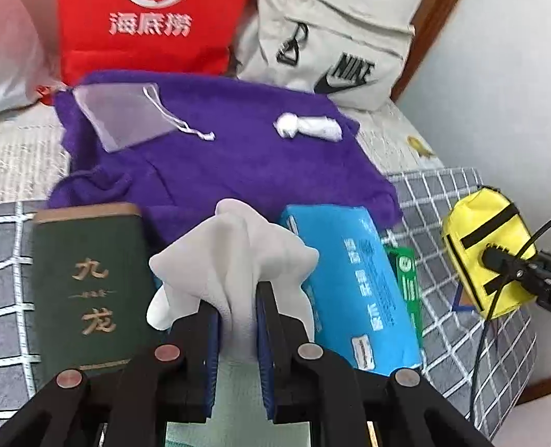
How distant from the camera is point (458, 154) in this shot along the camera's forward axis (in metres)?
0.663

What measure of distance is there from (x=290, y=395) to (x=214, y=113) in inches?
14.04

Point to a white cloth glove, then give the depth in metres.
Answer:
[241,260], 0.104 metres

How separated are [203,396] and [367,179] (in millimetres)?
341

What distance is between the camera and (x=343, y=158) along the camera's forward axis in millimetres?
397

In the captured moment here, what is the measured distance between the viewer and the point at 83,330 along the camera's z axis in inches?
5.62

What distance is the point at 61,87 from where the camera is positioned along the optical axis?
0.999ft

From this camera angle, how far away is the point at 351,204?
1.142 feet

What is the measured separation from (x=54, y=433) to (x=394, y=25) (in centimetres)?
61.3

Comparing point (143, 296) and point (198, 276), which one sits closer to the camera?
point (198, 276)

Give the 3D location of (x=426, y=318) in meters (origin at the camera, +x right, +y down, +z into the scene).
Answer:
(0.172, 0.106, 0.318)

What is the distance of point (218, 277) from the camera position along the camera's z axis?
10.1 centimetres

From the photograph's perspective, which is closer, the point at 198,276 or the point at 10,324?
the point at 198,276

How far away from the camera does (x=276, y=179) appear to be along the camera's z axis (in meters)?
0.343

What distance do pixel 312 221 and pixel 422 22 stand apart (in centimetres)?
66.4

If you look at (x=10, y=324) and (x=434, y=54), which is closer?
(x=10, y=324)

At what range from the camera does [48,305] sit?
0.461 ft

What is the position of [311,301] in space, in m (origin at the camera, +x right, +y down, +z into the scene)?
(0.027, 0.056, 0.225)

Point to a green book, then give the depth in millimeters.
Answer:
[89, 286], 157 millimeters
